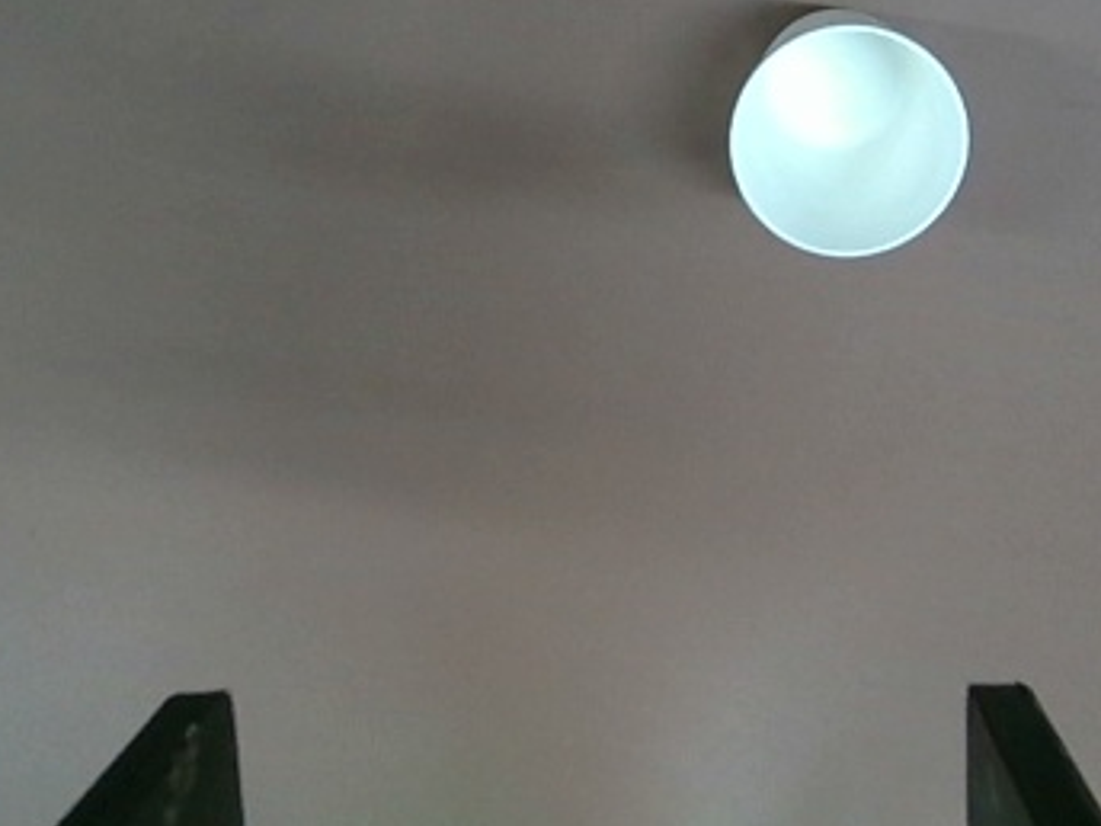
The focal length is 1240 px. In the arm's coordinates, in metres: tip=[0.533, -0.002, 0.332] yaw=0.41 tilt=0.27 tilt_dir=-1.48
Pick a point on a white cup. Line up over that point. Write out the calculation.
White cup: pixel (849, 120)
Spot straight below the gripper: (717, 93)
Offset right in the image ≈ 0.050 m
Offset up in the image ≈ -0.006 m
Image right, in the arm's axes = (cos(yaw), sin(yaw)) = (cos(0.41), sin(0.41)) = (0.917, 0.399)
Image up, in the arm's axes = (-sin(yaw), cos(yaw)) = (-0.399, 0.917)
Move = offset right × image right + offset up × image up = 0.050 × (0.917, 0.399) + (-0.006) × (-0.399, 0.917) = (0.048, 0.014) m
Goal = tip + move = (0.533, -0.002) + (0.048, 0.014) = (0.581, 0.012) m
Length of the move = √(0.048² + 0.014²) = 0.050 m
Lined up before moving (within 0.02 m)? 0.050 ≥ 0.02, so no
